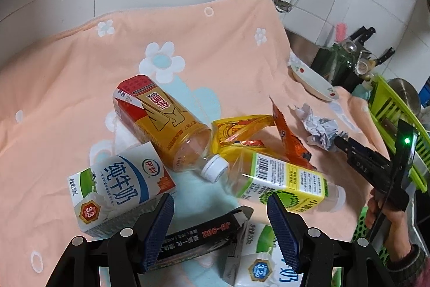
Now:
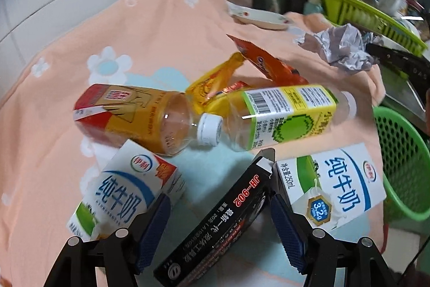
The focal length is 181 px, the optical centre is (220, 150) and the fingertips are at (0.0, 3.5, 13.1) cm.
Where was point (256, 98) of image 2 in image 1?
[262, 164]
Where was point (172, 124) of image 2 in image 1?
[189, 149]
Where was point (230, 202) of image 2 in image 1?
[200, 232]
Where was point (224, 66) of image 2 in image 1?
[255, 120]
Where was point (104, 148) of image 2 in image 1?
[126, 131]
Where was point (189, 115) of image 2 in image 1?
[204, 149]
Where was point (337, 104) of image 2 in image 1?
[326, 196]
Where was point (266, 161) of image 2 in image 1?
[242, 215]
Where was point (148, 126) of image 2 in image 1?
[170, 142]
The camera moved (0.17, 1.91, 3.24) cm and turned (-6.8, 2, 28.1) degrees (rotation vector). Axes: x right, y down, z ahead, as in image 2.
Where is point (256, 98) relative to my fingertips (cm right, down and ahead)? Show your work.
Same point in image 1: (262, 164)
Lens distortion: too large to triangulate
Depth by eye ≈ 15.9 cm
Right of the camera ≈ 3.3 cm
Down from the camera ≈ -4.8 cm
From the fingertips = (right, down, depth) − fingertips = (3.3, -4.8, 15.9) − (0.0, 3.5, 13.1) = (3.3, -8.3, 2.8) cm
Between the fingers? no
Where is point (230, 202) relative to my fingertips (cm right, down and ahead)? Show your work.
Same point in image 1: (200, 232)
Lens distortion: small
With the camera's turn undone = (200, 232) rotated by (6.8, -2, -28.1) degrees = (229, 209)
Disparity in y = 209 − 202 = 7 px, too small to triangulate
Depth by eye ≈ 11.9 cm
Right of the camera ≈ 0.7 cm
Down from the camera ≈ 3.6 cm
From the fingertips = (right, down, depth) − fingertips = (0.7, 3.6, 11.9) − (0.0, 3.5, 13.1) = (0.7, 0.1, -1.2) cm
Between the fingers? yes
